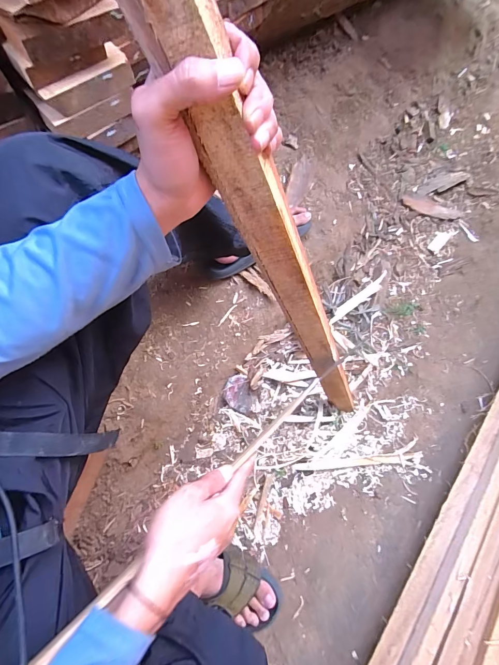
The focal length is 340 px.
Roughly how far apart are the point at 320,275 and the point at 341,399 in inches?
11.38

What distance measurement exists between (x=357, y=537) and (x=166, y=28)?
2.403 ft

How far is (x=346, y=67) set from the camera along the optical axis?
0.981 metres

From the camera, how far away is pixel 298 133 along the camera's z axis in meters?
0.912

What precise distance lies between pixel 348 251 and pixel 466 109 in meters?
0.701

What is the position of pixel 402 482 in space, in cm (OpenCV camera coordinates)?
(29.2, 28.7, 64.9)

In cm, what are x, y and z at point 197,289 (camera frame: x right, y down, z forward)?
(-11.2, -9.2, 73.5)

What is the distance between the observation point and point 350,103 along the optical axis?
3.193ft

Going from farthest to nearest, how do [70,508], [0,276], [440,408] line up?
[440,408] > [70,508] > [0,276]

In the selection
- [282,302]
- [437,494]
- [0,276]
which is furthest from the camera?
[437,494]

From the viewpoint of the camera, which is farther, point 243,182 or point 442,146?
point 442,146

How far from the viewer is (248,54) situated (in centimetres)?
21.4

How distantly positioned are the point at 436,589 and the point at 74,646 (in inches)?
18.57

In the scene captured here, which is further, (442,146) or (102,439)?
(442,146)

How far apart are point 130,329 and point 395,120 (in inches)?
41.48

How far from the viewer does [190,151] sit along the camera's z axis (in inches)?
9.13

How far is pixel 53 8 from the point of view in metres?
0.350

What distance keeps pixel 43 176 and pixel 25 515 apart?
0.328m

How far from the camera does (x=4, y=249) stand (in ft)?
0.910

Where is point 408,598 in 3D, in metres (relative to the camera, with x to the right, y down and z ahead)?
(0.230, 0.386, 0.493)

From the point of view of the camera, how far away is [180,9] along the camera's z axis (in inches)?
6.97

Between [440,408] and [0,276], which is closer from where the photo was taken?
[0,276]

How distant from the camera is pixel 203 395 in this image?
0.710 metres
